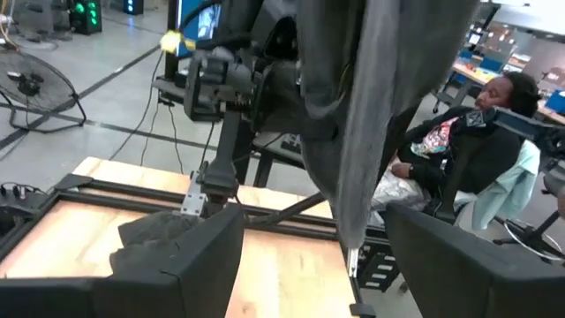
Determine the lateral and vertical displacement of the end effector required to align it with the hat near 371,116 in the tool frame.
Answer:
1.0 inches to the right and 1.3 inches up.
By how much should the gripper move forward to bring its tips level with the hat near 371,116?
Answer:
The hat near 371,116: 0.8 inches.
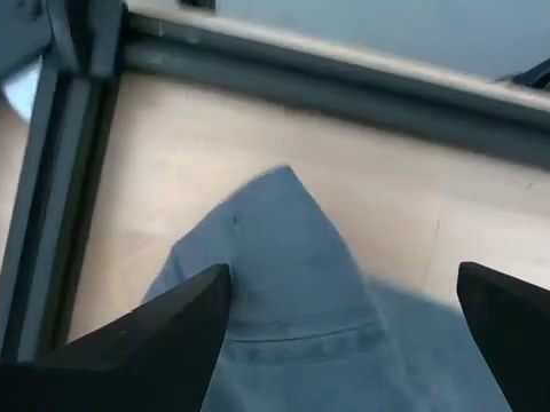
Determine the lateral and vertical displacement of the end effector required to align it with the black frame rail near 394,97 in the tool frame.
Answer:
0.9 inches to the right and 1.9 inches up.
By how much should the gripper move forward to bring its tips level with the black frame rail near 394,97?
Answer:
The black frame rail near 394,97: 1.8 inches.
